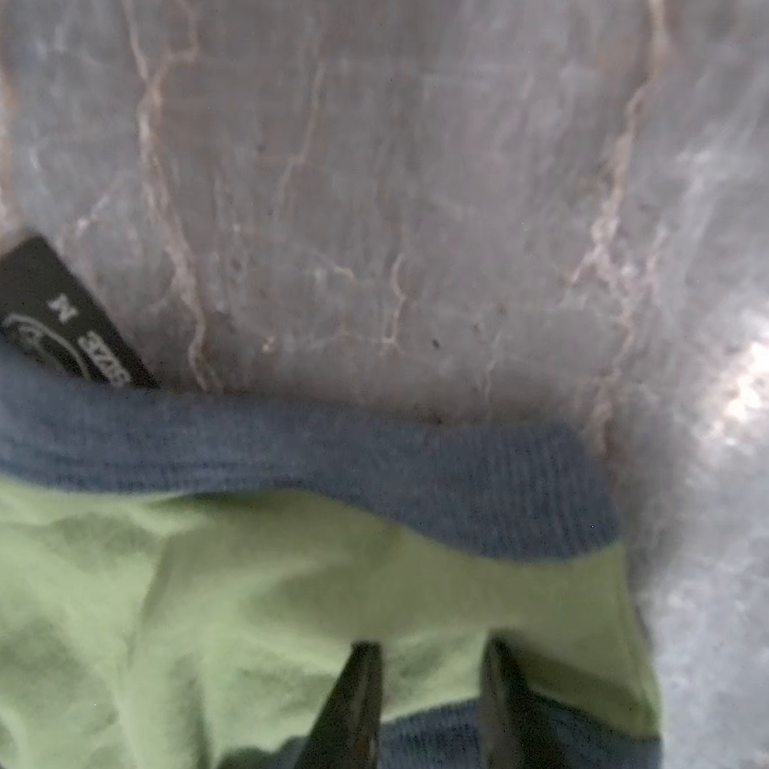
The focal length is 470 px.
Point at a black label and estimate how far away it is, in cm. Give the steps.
Pixel: (49, 314)
Edges: (33, 357), (98, 306)
Apparent size = sqrt((98 - 33)^2 + (357 - 306)^2) = 83 px
Real size ≈ 1.5 cm
Depth = focal length * real size / apparent size = 470 * 1.5 / 83 = 8.5 cm
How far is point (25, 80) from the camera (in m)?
0.07
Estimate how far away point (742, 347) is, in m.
0.06
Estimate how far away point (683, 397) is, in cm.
6.7
